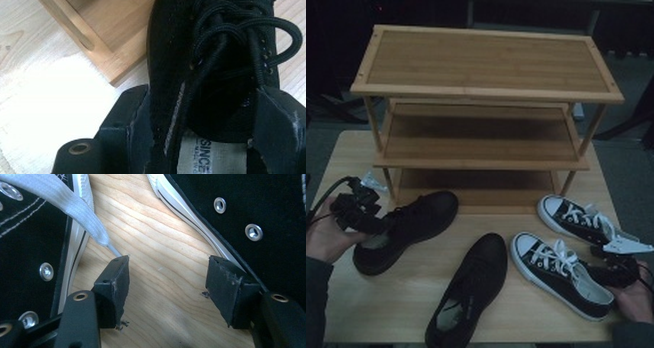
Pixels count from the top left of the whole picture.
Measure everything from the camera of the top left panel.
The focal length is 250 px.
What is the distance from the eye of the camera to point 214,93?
0.146 metres

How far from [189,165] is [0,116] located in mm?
184

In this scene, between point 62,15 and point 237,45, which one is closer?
point 237,45

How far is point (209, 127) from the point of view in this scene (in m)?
0.149

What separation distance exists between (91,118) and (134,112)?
0.157m

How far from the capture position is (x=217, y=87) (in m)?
0.143

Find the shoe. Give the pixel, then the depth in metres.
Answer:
(213, 29), 0.097 metres

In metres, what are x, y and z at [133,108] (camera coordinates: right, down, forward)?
(-0.007, 0.007, 0.087)

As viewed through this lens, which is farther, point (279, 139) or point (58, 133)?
point (58, 133)

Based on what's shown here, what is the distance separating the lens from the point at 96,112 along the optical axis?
9.15 inches

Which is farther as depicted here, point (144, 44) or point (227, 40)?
point (144, 44)

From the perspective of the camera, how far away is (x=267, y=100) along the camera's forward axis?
8.8 cm

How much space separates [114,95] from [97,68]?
1.26 inches

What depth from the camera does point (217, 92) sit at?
5.69 inches

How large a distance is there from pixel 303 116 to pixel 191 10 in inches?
3.95

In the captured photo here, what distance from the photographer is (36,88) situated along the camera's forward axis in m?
0.247

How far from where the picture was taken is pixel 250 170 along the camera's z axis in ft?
0.515

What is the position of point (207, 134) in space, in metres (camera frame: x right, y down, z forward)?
(0.034, 0.030, 0.151)
